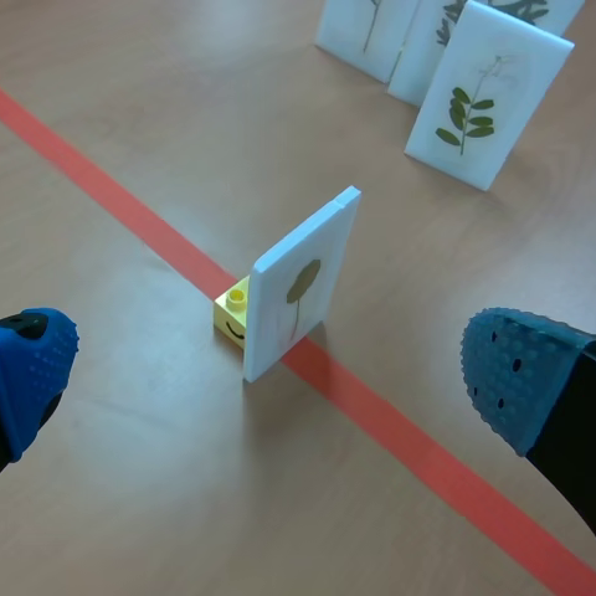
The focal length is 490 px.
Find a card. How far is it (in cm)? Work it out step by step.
Position in the image: (502, 62)
Edge pixels: (436, 74), (530, 117)
Span in pixels = √((530 - 436)² + (117 - 74)²) = 103 px
Real span ≈ 6.1 cm
Depth = focal length × real span / span in pixels = 490 × 6.1 / 103 = 29.0 cm
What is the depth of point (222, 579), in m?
0.186
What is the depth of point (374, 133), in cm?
35.3
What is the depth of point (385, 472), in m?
0.214
